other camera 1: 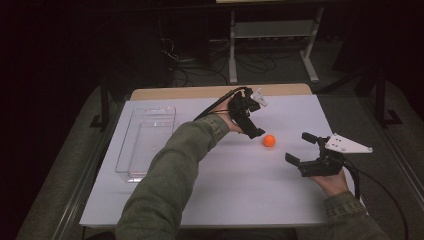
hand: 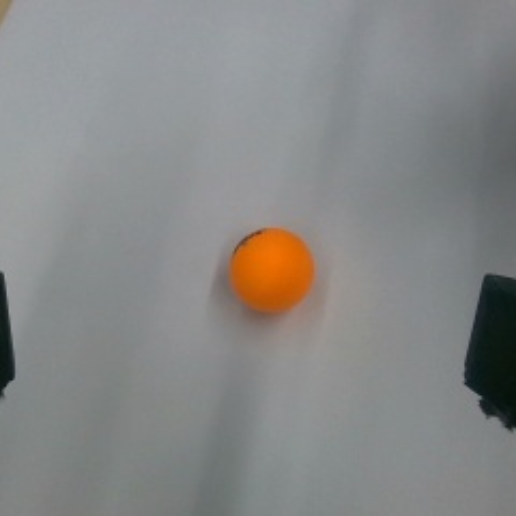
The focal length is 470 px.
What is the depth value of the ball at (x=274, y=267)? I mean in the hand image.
approximately 20.8 cm
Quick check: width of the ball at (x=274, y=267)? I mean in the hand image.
approximately 3.9 cm
